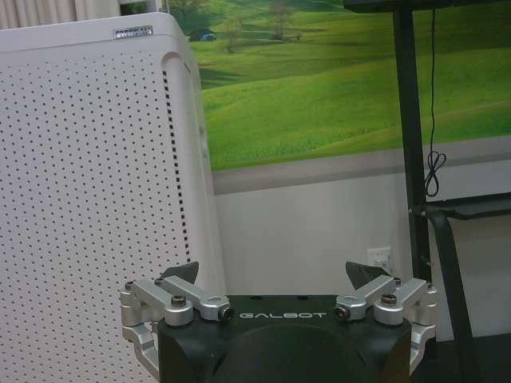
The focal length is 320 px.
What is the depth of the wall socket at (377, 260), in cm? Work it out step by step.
Physical size ≈ 7.7 cm
Edges: (367, 260), (390, 260)
Apparent size = 390 - 367 = 23 px
Distance from the camera = focal length × physical size / apparent size = 320 × 7.7 / 23 = 107.1 cm
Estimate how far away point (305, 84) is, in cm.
108.0
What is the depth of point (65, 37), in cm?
56.0
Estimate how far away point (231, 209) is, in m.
1.118
